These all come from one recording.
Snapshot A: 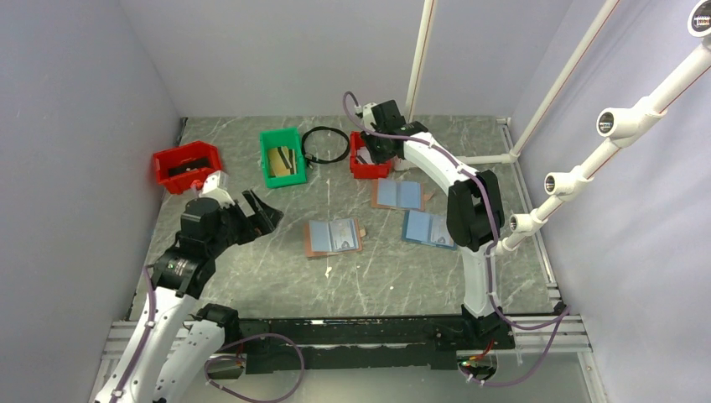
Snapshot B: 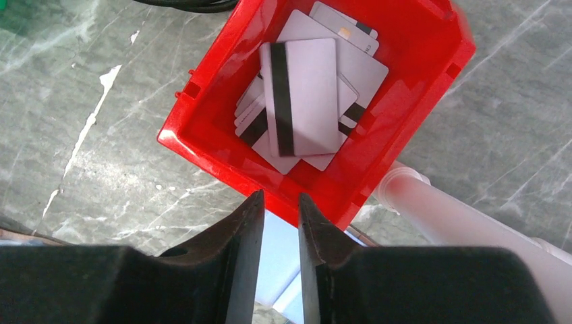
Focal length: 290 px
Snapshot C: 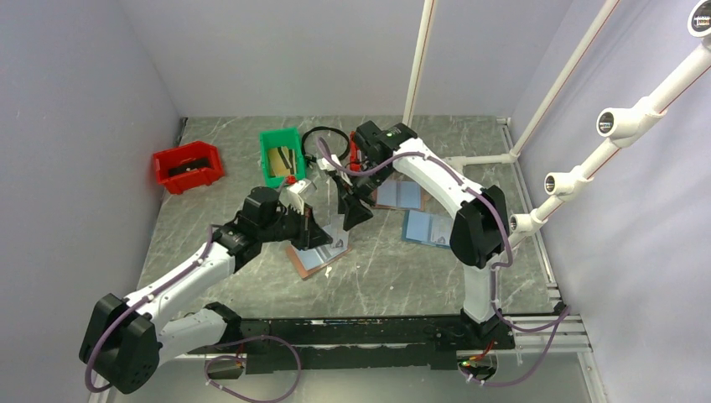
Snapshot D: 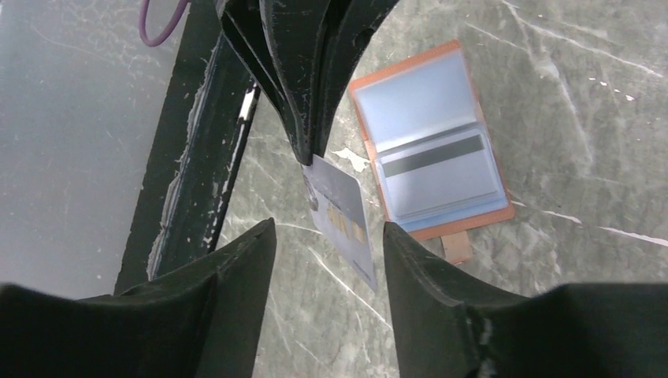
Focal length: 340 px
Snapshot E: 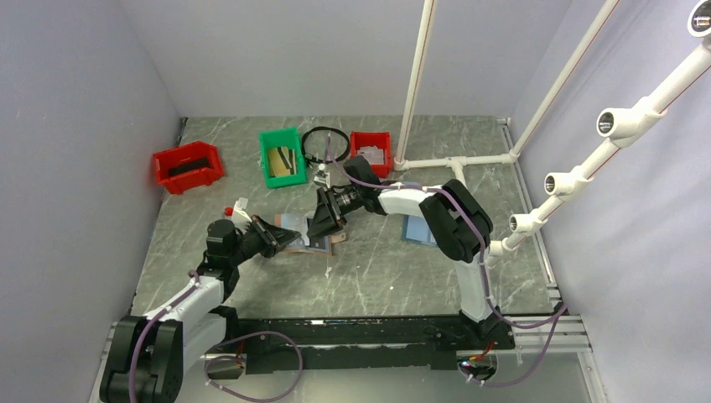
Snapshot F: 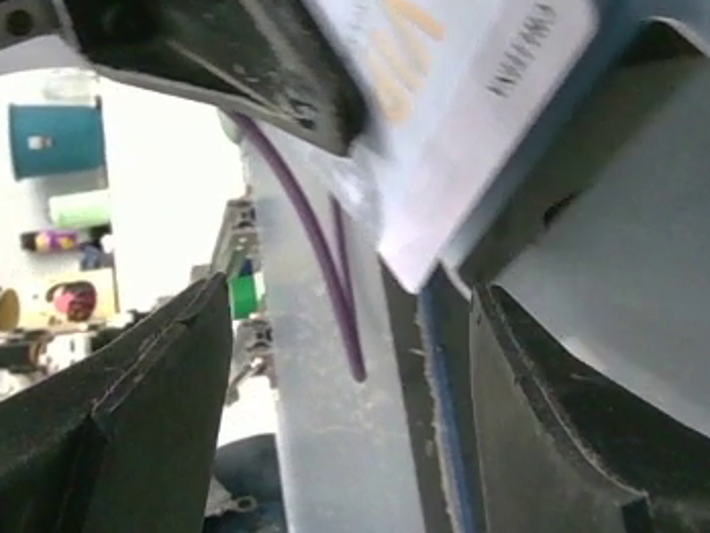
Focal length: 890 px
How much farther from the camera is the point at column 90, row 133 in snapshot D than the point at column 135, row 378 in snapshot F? 0.348 m
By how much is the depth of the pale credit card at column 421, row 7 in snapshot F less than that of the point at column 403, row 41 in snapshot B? 0.102 m
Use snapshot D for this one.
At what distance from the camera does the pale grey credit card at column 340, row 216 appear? 0.164 m
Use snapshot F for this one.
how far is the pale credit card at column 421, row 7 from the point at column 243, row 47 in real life 0.051 m
